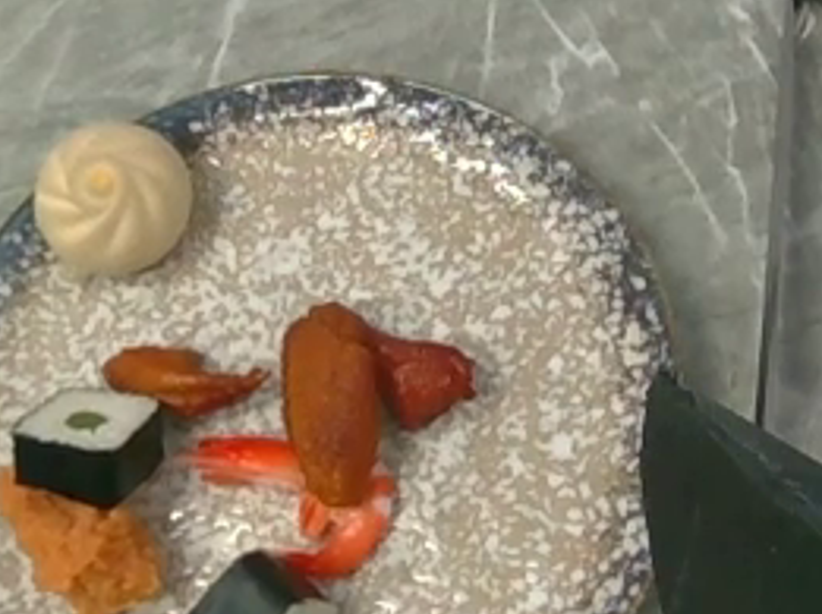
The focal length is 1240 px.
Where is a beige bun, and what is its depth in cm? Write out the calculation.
Pixel: (114, 193)
Edges: (33, 199), (193, 199)
Apparent size = 193 - 33 = 160 px
True size ≈ 5.9 cm
Depth = focal length * true size / apparent size = 1240 * 5.9 / 160 = 45.7 cm
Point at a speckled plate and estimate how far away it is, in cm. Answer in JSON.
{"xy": [521, 218], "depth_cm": 45.1}
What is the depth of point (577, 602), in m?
0.388
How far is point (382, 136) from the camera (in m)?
0.476
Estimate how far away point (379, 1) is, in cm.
51.9
